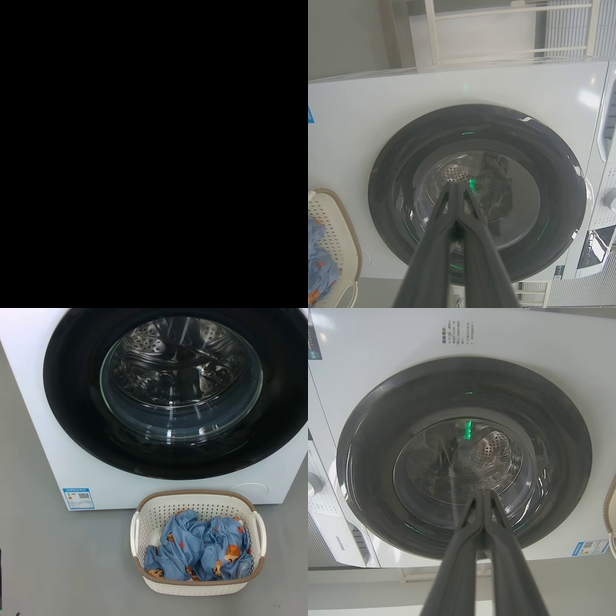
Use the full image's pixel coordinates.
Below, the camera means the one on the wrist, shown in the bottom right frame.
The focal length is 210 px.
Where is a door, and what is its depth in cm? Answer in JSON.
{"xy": [375, 436], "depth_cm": 33.6}
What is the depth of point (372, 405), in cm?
30.1
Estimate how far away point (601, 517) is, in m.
0.548
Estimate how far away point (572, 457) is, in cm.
38.8
